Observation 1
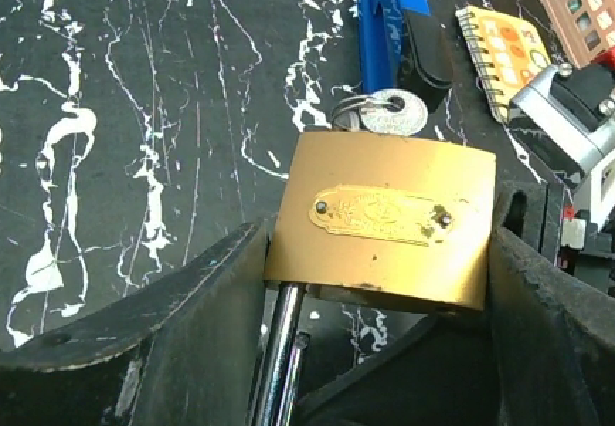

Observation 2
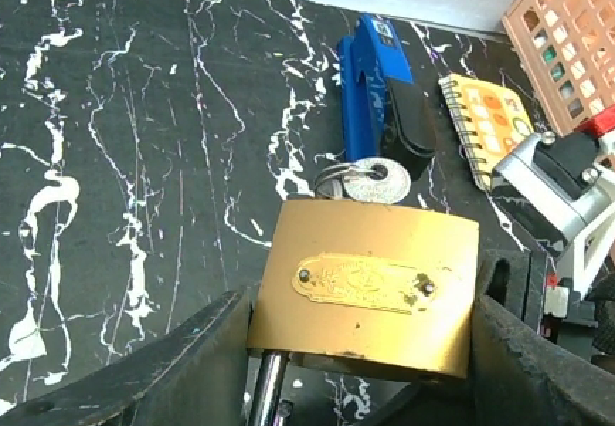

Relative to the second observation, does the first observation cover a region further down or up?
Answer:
Down
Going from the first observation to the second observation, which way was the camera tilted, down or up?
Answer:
Up
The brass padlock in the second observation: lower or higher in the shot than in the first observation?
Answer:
Lower
